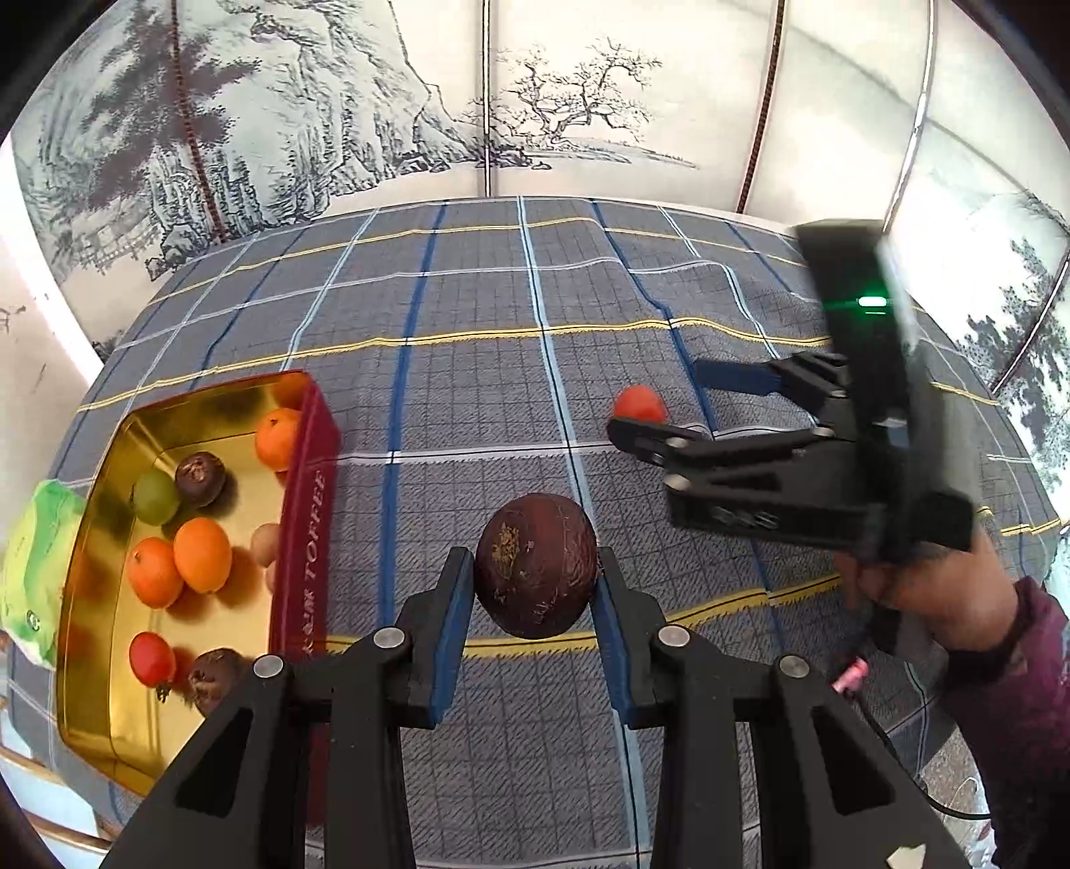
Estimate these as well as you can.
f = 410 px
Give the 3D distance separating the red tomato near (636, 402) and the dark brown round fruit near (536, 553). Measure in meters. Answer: 0.149
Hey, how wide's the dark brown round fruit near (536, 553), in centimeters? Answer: 3.4
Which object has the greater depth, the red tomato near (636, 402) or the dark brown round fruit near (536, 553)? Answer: red tomato
